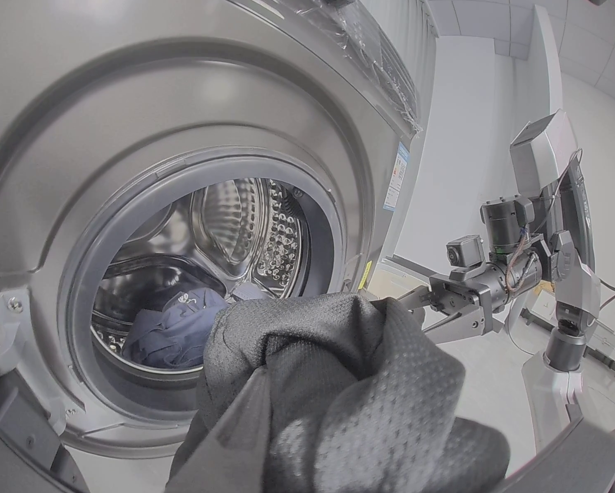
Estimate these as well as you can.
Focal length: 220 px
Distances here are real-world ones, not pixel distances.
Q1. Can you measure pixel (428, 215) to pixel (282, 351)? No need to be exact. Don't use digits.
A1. two hundred fifty-four centimetres

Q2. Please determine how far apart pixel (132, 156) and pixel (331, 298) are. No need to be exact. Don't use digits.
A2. thirteen centimetres

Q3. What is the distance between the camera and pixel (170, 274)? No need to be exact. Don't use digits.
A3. forty-five centimetres

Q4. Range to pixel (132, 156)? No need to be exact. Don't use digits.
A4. nine centimetres

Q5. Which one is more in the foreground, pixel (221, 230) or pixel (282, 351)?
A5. pixel (282, 351)

